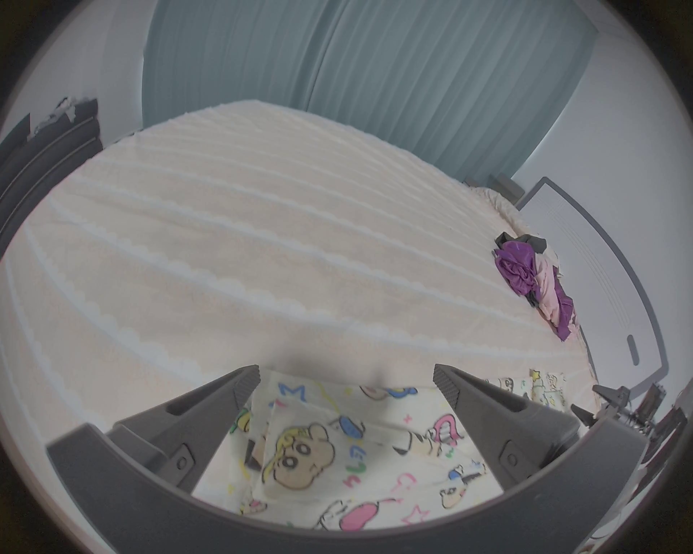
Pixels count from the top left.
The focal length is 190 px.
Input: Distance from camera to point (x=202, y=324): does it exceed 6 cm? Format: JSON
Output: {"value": true}
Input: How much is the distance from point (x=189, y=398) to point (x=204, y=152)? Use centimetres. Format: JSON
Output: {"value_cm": 42.2}
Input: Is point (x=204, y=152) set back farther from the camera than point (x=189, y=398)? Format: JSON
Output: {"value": true}
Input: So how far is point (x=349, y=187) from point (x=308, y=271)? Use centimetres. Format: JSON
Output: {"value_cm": 23.6}
